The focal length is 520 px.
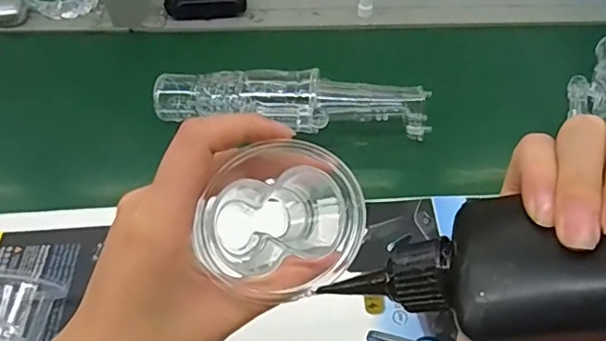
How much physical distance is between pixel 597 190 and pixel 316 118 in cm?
38.4

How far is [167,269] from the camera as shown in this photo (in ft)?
0.676

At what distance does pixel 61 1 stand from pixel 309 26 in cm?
35.1

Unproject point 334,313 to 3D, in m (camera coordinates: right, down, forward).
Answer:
(0.028, 0.125, 0.459)

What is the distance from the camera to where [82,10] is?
75.4 cm

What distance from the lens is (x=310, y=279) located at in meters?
0.229

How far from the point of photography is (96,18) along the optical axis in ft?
2.419

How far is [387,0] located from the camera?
736mm

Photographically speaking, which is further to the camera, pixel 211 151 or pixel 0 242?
pixel 0 242

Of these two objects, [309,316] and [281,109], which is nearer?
[309,316]

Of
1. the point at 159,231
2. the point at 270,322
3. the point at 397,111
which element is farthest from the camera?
the point at 397,111

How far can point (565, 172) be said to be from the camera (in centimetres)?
16.9

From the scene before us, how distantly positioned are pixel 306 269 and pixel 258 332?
9.34 inches

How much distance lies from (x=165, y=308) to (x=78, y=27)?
63.7 cm

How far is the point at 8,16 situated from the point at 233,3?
0.290 m

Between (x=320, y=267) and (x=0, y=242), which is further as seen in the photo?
(x=0, y=242)

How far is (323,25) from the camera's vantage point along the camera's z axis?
0.739 meters

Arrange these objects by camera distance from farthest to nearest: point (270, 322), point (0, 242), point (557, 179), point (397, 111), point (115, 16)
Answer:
1. point (115, 16)
2. point (397, 111)
3. point (0, 242)
4. point (270, 322)
5. point (557, 179)

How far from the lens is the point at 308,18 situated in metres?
0.743

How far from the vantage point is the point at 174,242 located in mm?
205

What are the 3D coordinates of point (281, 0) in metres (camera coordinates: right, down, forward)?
(-0.031, -0.247, 0.756)

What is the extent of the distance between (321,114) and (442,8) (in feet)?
1.112

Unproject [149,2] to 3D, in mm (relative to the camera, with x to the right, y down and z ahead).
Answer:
(-211, -234, 739)
